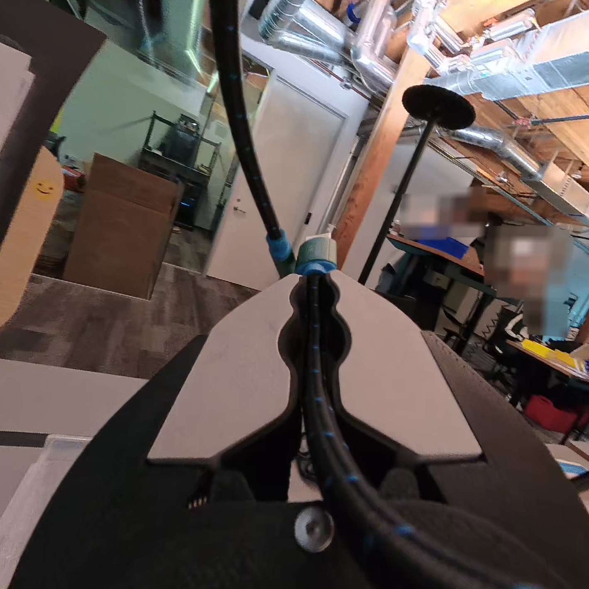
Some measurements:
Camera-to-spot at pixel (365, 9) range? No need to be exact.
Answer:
Maybe 292cm.
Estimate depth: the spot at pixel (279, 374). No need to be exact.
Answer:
The camera is 8cm from the spot at pixel (279, 374).
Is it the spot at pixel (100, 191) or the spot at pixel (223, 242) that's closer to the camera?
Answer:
the spot at pixel (100, 191)
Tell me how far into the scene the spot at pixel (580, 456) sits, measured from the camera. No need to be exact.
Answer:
Somewhere near 121cm.
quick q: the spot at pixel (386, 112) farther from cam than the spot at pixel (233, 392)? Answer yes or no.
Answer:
Yes
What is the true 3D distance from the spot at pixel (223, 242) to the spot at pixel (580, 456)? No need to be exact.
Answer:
Straight line: 372cm.
